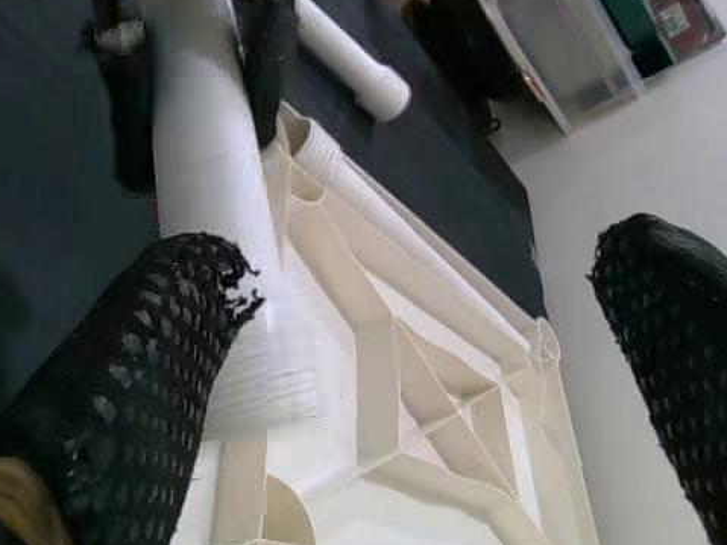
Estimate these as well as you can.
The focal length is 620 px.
Prompt: Am I right that point 119,18 is closer to the camera than point 176,477, or not? (yes/no)
Response: no

Prompt: Farther one, point 402,330 or point 647,363?
Response: point 402,330

Prompt: Please report the distance between the lens and point 575,93. [centimeters] Leave out the unit.
Response: 102

Prompt: Range to point 336,274 in centimeters? Leave out the unit.
Response: 43

